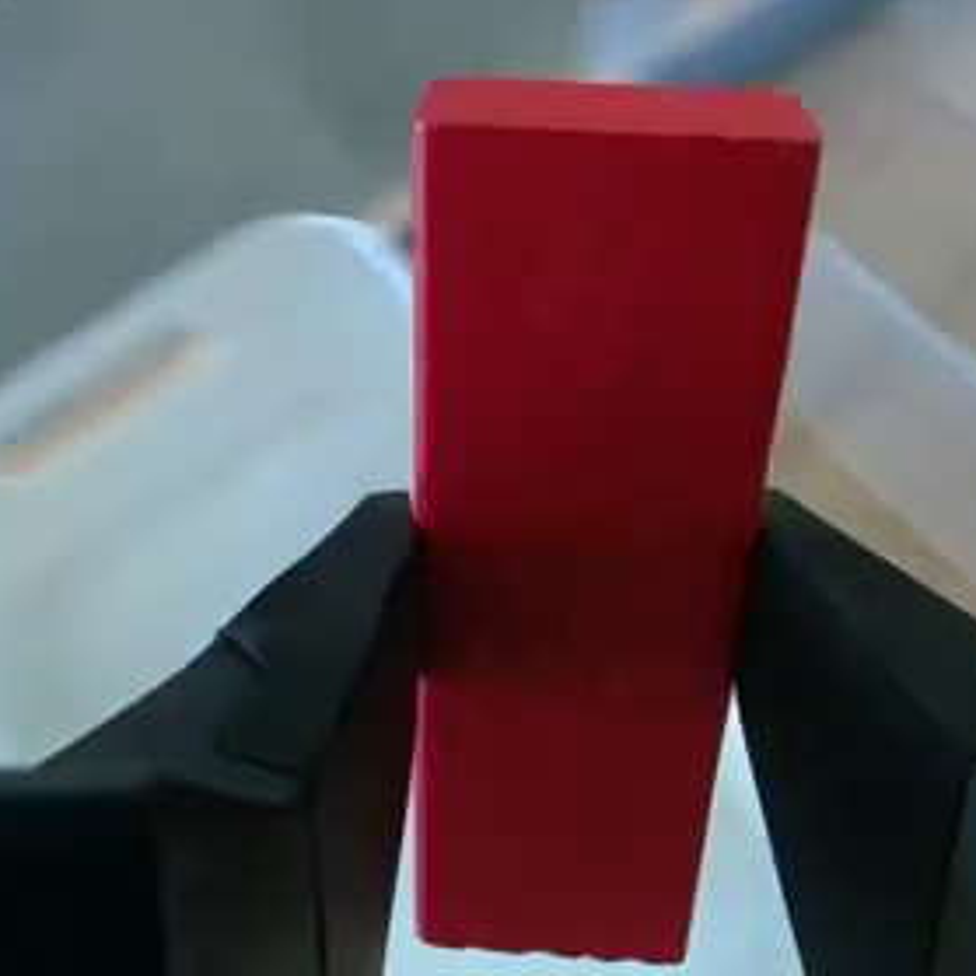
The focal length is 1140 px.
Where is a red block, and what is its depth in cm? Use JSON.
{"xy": [610, 194], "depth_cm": 8.1}
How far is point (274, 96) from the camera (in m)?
1.54
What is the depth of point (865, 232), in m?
0.34
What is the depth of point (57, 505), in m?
0.27
